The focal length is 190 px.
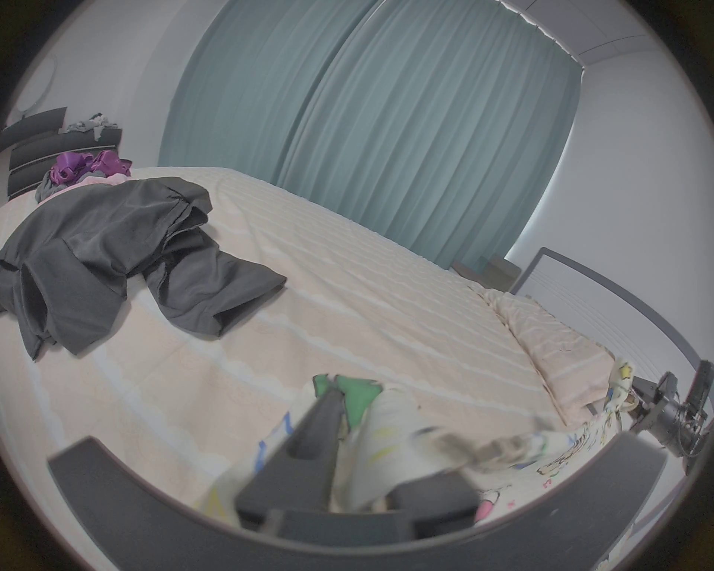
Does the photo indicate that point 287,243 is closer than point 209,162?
Yes

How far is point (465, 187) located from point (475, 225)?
0.296 metres

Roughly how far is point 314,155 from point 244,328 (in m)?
1.326

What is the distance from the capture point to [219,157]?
1.197 meters

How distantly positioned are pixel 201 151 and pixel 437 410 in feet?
7.154

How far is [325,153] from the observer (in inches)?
44.12

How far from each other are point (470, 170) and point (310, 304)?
1401 millimetres

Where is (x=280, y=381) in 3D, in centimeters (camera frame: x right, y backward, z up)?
(-6.6, -15.3, -8.4)

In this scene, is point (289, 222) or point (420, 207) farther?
point (420, 207)

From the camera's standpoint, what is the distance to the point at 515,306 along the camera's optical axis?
2.186 ft

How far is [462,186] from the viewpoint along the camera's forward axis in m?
1.113

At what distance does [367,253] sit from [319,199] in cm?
88.4

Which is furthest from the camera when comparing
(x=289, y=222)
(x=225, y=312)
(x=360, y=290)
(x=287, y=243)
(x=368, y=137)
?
(x=368, y=137)

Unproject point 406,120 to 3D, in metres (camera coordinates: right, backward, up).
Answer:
(0.321, -0.970, 1.049)

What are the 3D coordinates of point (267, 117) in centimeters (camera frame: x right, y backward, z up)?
(-63.5, -103.4, 121.3)

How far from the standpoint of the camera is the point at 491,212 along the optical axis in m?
1.177

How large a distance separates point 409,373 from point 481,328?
40.4cm

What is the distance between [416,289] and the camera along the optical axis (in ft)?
1.702

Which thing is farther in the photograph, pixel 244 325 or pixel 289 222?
pixel 289 222

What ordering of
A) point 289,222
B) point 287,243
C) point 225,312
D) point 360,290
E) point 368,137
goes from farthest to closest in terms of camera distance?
point 368,137 → point 289,222 → point 287,243 → point 360,290 → point 225,312

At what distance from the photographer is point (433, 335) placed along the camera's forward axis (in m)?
0.342

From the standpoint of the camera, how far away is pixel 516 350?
0.467m

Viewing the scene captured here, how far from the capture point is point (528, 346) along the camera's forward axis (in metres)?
0.473
